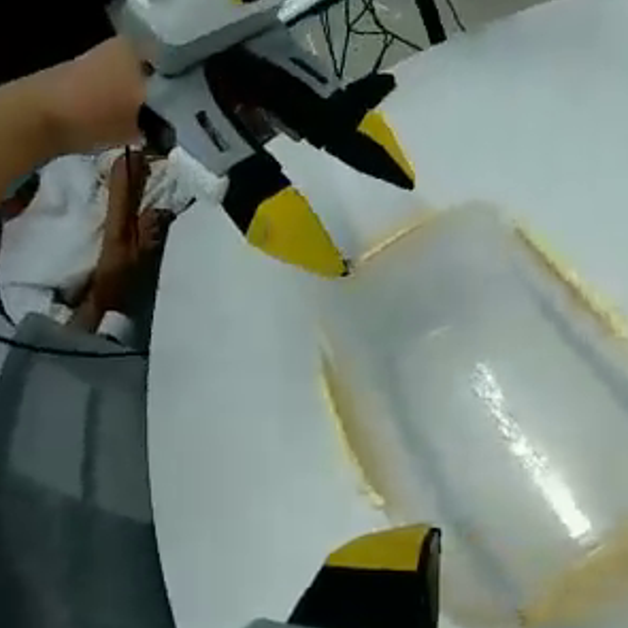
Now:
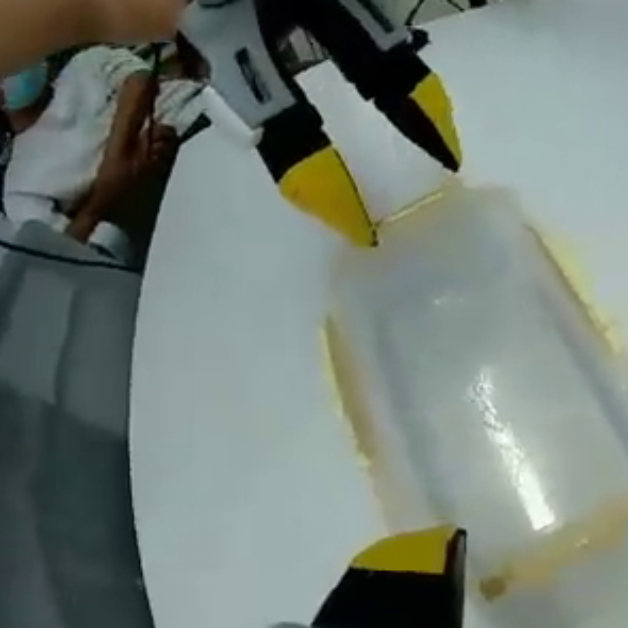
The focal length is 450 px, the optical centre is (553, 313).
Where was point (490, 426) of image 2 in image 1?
[505, 439]
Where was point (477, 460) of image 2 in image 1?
[497, 478]
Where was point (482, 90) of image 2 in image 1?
[452, 116]
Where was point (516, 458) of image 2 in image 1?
[538, 468]
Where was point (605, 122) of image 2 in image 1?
[578, 124]
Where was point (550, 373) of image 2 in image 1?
[560, 376]
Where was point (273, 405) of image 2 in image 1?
[281, 453]
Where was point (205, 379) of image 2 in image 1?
[211, 438]
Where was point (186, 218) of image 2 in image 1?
[177, 284]
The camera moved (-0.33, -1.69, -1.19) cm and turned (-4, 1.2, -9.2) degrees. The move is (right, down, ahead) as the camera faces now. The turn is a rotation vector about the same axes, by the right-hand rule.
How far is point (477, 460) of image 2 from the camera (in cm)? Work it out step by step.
In image 1: (497, 478)
Lens distortion: too large to triangulate
Estimated depth ≈ 22.3 cm
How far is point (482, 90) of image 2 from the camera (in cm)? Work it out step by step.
In image 1: (452, 116)
Lens distortion: too large to triangulate
Estimated depth ≈ 40.7 cm
